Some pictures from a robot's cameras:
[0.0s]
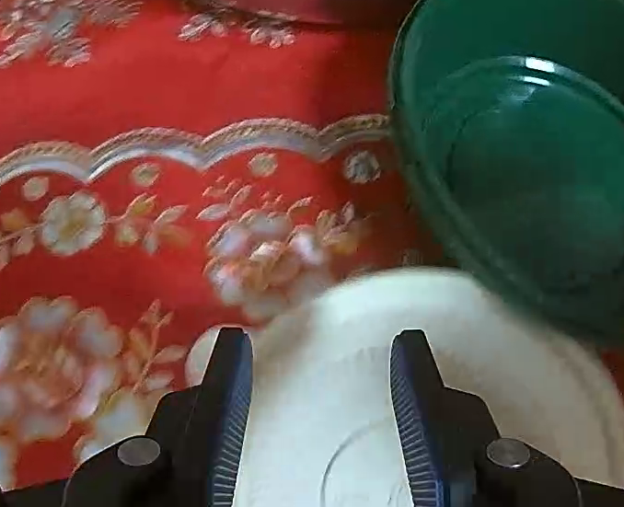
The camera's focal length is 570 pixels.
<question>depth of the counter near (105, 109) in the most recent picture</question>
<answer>approximately 0.245 m</answer>
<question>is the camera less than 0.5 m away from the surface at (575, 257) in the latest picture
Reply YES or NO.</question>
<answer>YES</answer>
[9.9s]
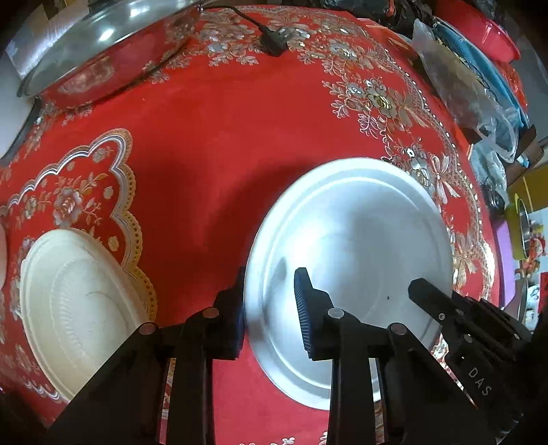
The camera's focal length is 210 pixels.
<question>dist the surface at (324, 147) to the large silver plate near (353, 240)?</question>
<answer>approximately 0.087 m</answer>
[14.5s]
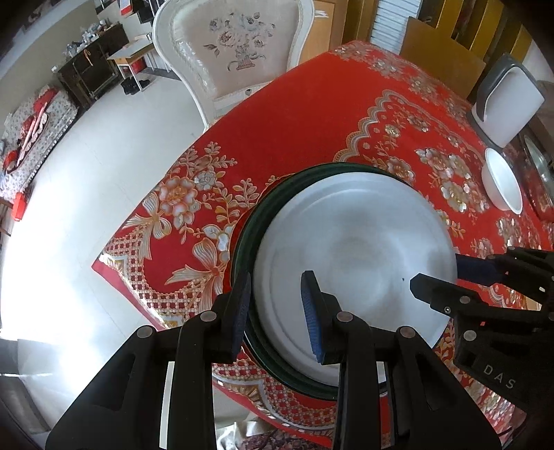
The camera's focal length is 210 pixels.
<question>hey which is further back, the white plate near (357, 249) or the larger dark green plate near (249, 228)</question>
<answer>the white plate</answer>
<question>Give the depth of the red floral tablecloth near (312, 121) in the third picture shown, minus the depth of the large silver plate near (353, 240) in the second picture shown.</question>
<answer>0.123 m</answer>
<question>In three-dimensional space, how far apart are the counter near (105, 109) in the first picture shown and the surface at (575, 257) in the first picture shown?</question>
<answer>approximately 0.225 m</answer>
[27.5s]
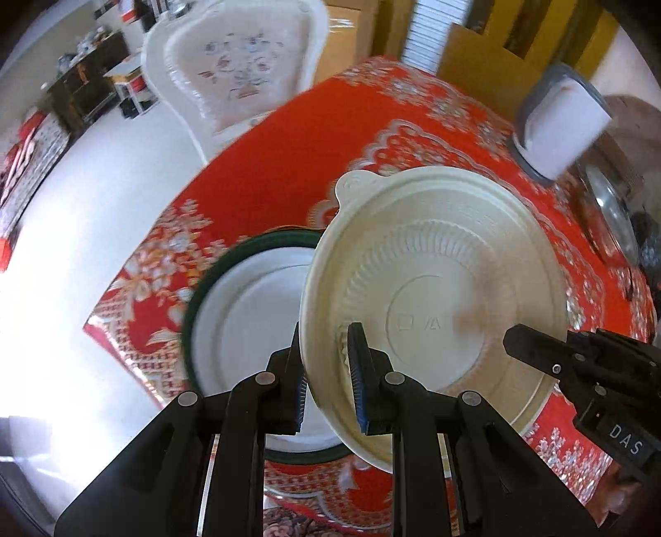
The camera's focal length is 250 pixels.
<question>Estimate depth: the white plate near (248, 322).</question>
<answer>approximately 0.183 m</answer>
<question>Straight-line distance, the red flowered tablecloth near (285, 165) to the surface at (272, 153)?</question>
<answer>approximately 0.032 m</answer>
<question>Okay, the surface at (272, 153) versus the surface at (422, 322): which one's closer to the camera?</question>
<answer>the surface at (422, 322)</answer>
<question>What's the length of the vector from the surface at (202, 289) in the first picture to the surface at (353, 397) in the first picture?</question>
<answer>approximately 0.072 m</answer>
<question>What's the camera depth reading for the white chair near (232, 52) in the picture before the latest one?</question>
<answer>approximately 0.474 m</answer>
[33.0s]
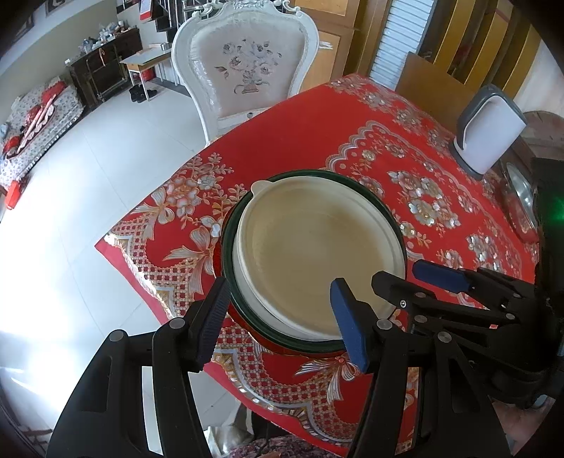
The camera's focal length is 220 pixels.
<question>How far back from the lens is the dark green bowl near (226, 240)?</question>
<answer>approximately 0.178 m</answer>
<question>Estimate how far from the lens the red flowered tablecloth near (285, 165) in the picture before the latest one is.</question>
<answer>approximately 0.313 m</answer>
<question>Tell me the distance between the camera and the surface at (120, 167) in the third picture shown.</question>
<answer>approximately 1.185 m</answer>
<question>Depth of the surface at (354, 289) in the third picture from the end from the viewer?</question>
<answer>approximately 0.156 m</answer>
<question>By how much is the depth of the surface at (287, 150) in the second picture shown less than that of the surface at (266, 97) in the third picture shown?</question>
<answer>0.127 m</answer>
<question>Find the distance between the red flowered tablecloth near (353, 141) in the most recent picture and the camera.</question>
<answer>approximately 0.371 m</answer>
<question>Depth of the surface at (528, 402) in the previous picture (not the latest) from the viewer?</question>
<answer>approximately 0.093 m</answer>
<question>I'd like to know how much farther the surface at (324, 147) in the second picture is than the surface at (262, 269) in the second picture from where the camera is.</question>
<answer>approximately 0.081 m</answer>
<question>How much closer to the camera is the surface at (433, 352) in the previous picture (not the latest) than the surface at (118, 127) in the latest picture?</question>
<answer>1.334 m</answer>
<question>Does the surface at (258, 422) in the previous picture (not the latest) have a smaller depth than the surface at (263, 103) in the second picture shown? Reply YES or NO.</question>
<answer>YES</answer>
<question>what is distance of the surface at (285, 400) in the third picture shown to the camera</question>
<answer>approximately 0.157 m</answer>
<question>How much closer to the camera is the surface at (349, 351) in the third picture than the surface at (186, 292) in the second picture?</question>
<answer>0.079 m</answer>
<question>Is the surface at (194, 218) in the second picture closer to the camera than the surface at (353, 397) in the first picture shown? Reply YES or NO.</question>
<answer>YES</answer>
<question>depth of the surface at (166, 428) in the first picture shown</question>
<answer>approximately 0.088 m</answer>
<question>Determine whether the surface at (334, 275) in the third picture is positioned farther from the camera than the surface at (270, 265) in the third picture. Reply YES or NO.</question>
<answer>YES</answer>
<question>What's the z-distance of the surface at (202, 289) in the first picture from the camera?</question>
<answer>approximately 0.219 m</answer>
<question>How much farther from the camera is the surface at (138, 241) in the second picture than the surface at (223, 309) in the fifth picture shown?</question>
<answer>0.035 m</answer>
